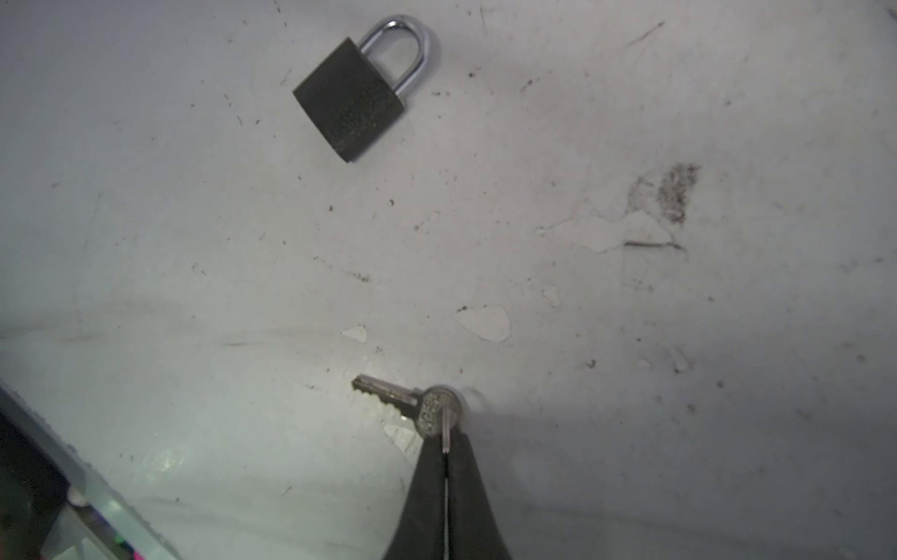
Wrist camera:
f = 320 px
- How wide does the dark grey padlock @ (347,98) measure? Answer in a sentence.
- The span of the dark grey padlock @ (347,98) from edge to edge is 3.2 centimeters.
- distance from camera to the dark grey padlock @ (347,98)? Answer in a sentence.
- The dark grey padlock @ (347,98) lies at roughly 10.9 centimeters from the camera.
